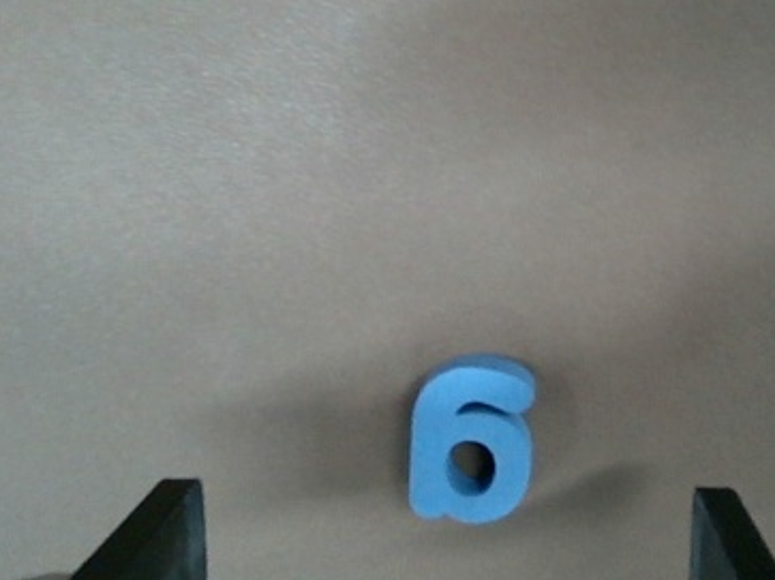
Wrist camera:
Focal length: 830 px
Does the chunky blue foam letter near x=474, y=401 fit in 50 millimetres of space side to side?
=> yes
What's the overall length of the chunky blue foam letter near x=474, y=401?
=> 34 millimetres
